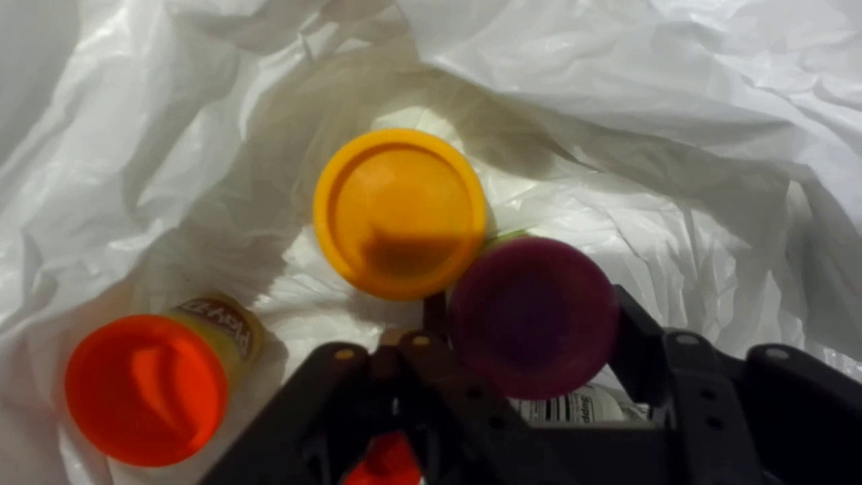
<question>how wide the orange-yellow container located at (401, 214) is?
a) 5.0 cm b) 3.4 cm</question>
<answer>a)</answer>
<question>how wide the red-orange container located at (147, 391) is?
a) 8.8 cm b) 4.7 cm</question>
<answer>b)</answer>
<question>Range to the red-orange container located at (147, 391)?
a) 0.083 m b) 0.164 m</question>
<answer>b)</answer>
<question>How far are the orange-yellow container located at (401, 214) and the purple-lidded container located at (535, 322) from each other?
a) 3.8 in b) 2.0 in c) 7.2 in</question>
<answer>b)</answer>
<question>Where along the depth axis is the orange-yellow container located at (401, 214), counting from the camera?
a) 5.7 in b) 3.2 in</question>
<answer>a)</answer>
